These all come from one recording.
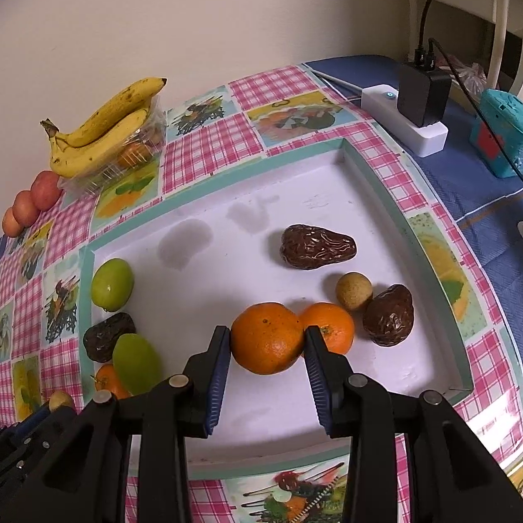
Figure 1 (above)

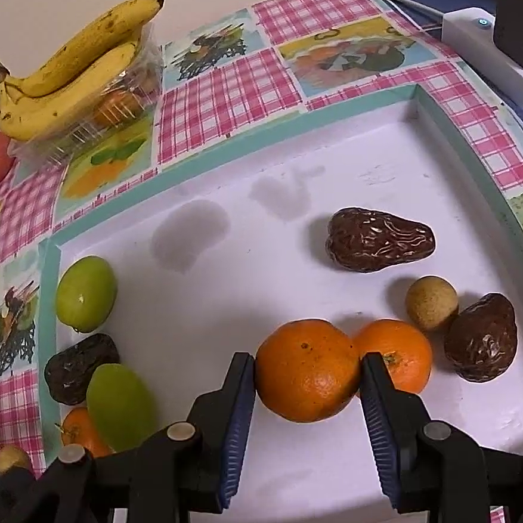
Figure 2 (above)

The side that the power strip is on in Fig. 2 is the right.
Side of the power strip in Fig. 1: right.
